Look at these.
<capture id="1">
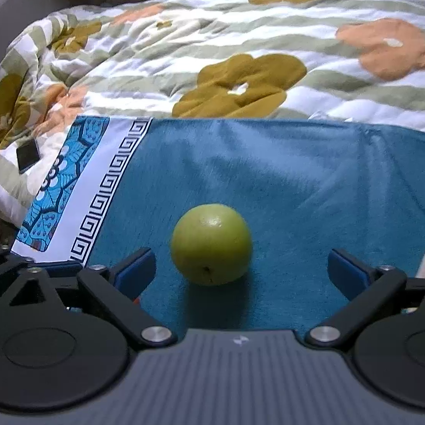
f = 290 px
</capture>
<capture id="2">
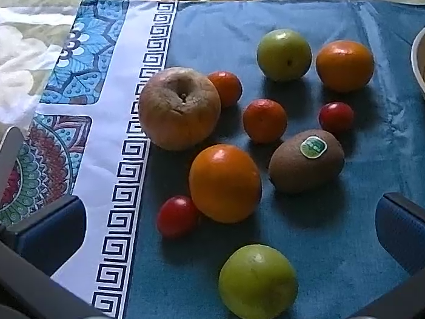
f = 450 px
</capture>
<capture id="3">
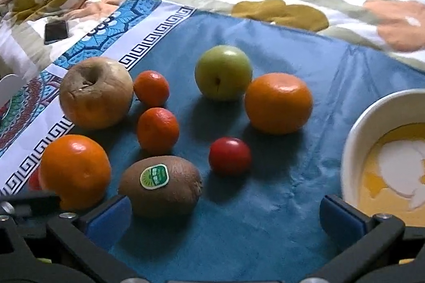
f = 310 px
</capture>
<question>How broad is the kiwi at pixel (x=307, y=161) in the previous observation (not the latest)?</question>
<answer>About 2.5 inches across.</answer>
